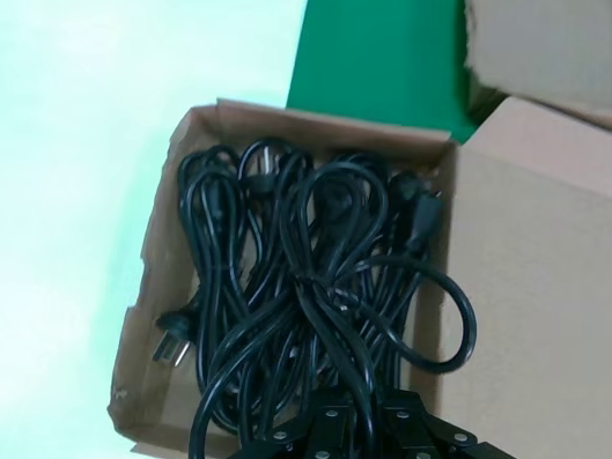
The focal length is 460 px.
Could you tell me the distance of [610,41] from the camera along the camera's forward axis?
0.43m

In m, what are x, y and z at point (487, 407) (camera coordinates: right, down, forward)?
(0.123, 0.121, 0.301)

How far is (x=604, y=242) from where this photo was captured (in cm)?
35.6

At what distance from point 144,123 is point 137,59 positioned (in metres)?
0.06

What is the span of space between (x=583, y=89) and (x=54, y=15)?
48.8cm

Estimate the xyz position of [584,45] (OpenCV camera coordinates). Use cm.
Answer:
(27.3, -18.0, 42.3)

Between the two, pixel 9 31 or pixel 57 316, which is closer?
pixel 57 316

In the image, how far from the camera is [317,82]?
1.307 ft

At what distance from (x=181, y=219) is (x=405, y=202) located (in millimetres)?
165

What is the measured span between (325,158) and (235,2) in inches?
6.93

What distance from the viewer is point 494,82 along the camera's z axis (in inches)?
13.85

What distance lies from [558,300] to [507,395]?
0.278 ft

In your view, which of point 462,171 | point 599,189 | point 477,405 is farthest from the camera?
point 599,189

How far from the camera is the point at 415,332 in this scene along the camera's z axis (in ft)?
1.10

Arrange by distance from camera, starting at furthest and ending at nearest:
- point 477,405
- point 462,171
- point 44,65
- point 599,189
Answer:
point 44,65 → point 599,189 → point 462,171 → point 477,405

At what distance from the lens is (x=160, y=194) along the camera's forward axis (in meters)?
0.33

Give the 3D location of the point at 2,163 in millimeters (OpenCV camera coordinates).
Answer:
(-242, -53, 371)

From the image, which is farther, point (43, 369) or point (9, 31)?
point (9, 31)

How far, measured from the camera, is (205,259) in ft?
1.05

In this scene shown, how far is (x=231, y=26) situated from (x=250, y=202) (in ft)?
0.59

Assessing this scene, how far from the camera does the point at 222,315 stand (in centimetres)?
30.9

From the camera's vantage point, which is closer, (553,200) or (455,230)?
(455,230)

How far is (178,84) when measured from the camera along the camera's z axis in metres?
0.40
